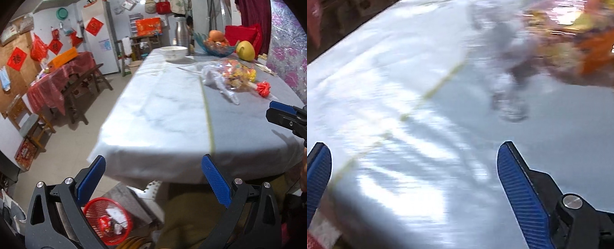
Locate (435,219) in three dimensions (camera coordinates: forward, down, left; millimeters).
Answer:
(157, 57, 13)

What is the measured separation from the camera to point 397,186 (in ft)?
0.577

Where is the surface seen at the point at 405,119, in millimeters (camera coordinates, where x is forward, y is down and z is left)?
(217, -4, 43)

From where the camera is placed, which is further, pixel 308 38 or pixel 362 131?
pixel 308 38

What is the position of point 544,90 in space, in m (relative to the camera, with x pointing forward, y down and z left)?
(0.213, -0.025, -0.068)

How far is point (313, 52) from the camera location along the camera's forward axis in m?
1.848

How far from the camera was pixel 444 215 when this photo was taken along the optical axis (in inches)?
6.21

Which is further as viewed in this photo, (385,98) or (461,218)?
(385,98)

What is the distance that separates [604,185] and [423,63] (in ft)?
0.644

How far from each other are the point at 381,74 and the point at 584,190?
209 mm

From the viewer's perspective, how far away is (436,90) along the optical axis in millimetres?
233

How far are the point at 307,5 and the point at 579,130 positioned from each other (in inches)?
56.81

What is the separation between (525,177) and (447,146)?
0.100 metres

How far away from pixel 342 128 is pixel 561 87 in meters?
0.183

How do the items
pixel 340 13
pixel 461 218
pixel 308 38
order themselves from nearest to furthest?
pixel 461 218 → pixel 340 13 → pixel 308 38

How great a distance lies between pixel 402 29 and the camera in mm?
324

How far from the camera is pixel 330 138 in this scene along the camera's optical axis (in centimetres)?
21.1

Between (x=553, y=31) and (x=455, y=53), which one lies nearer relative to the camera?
(x=553, y=31)

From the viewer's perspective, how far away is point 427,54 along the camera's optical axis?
0.274 m

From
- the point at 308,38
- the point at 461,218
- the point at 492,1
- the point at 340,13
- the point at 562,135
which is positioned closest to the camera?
the point at 461,218

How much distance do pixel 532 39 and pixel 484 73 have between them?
5.4cm

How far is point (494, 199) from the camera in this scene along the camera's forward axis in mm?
159

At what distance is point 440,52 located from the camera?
271mm
